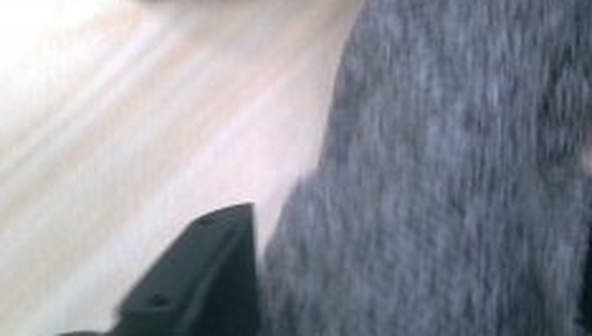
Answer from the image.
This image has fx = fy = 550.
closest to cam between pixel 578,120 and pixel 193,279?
Pixel 193,279
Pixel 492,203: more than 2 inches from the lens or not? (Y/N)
Y
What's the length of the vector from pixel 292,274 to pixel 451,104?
1.7 inches
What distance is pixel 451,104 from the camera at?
4.1 inches
